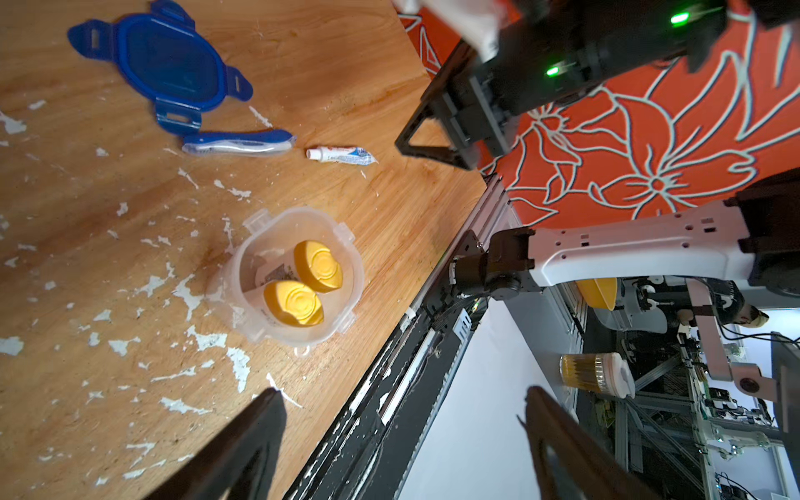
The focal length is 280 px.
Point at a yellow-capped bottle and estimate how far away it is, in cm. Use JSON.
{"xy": [287, 303], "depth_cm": 18.2}
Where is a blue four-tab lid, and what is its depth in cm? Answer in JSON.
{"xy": [171, 65], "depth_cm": 26.2}
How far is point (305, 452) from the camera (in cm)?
27.9
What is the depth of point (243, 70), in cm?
31.6
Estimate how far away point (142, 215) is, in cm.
23.3
